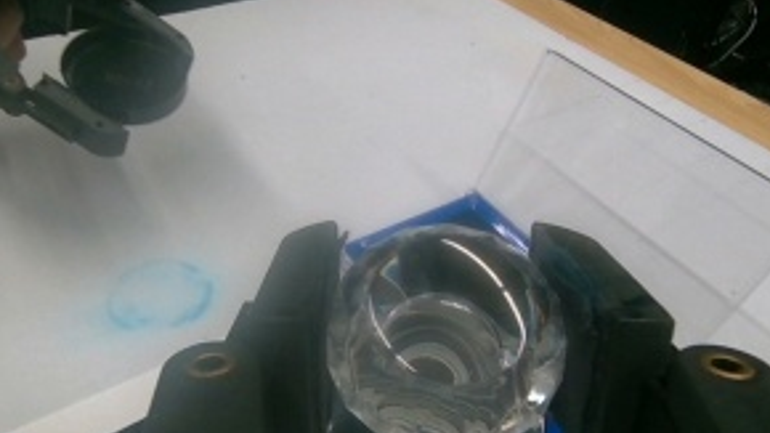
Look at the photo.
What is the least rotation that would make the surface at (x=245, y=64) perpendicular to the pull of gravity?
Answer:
0°
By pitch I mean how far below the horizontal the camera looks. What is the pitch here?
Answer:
42°
